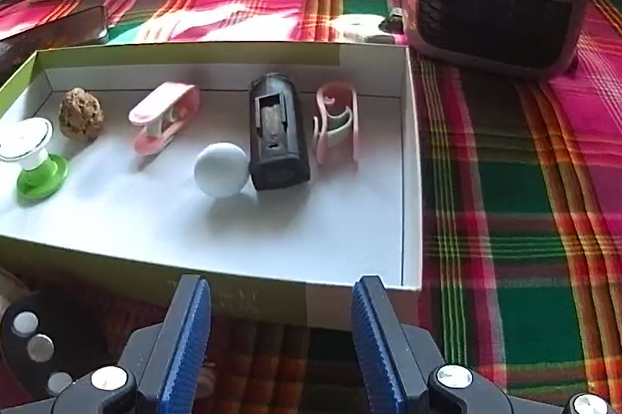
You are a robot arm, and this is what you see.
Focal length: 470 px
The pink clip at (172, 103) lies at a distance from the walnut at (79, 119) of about 55 millimetres.
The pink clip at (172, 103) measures 25 millimetres across.
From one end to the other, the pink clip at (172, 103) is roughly 44 millimetres.
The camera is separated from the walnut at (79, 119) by 241 millimetres.
